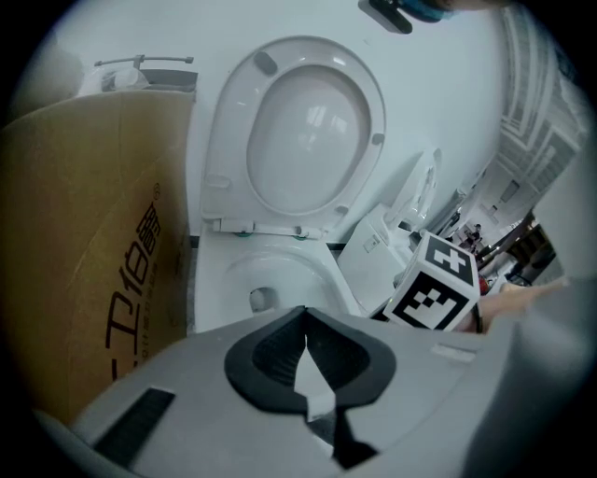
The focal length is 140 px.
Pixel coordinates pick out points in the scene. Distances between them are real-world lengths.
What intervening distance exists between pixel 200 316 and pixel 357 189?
0.433 metres

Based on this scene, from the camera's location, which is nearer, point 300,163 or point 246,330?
point 246,330

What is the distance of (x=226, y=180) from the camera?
8.66 inches

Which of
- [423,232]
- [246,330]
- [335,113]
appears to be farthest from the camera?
[423,232]

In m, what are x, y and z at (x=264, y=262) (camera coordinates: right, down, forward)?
(-0.104, 0.072, 0.398)

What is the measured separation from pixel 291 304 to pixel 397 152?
2.899 ft

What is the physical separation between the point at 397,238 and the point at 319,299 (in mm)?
667

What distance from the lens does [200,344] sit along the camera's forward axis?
0.048 metres

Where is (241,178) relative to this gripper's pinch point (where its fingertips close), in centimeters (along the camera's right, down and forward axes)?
(-11.3, -15.9, 11.9)

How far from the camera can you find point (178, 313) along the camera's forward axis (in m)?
0.331

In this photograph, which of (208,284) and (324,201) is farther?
(324,201)

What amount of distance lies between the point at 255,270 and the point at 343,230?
28.84 inches

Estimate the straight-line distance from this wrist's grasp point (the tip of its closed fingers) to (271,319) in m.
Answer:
0.040

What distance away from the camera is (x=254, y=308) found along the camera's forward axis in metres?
0.469

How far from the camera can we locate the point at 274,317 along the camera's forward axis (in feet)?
0.271

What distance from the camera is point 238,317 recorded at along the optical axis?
32.3 cm

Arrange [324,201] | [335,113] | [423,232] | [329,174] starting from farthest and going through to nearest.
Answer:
[423,232] → [324,201] → [329,174] → [335,113]

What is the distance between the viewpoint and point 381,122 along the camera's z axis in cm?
23.7

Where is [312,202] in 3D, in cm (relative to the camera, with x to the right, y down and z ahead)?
(3.1, -8.9, 34.0)

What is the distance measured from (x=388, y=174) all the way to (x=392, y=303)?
833 mm

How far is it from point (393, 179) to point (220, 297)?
3.239 feet

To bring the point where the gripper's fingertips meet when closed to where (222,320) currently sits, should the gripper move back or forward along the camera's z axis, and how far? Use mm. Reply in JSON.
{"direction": "forward", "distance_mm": 90}

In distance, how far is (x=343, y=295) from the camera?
346 millimetres

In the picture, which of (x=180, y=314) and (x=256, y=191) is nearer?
(x=256, y=191)

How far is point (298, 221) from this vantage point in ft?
1.214

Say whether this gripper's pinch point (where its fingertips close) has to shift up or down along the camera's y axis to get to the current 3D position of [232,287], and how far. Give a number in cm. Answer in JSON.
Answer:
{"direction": "down", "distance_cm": 7.5}

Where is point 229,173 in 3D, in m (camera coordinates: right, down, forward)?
(-0.122, -0.111, 0.213)
